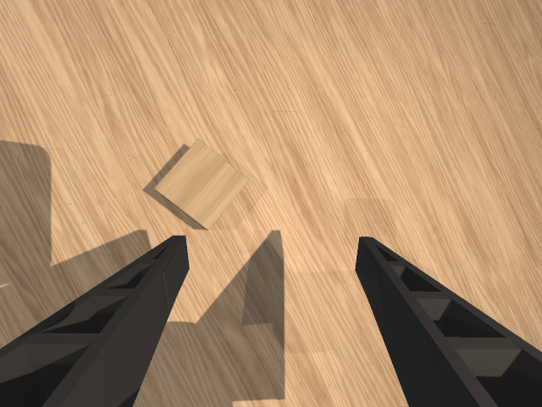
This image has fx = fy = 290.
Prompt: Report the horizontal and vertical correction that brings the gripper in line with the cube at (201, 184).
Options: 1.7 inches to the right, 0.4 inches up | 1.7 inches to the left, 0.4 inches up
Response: 1.7 inches to the left, 0.4 inches up

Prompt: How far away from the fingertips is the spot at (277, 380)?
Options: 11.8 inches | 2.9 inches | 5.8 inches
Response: 5.8 inches

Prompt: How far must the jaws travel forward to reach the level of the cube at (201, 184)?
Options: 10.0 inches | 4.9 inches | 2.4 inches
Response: 2.4 inches

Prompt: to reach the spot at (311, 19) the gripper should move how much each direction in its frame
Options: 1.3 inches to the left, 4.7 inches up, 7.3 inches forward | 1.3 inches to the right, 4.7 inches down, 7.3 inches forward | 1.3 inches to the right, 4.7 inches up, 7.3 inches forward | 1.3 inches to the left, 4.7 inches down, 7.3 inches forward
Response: 1.3 inches to the right, 4.7 inches up, 7.3 inches forward

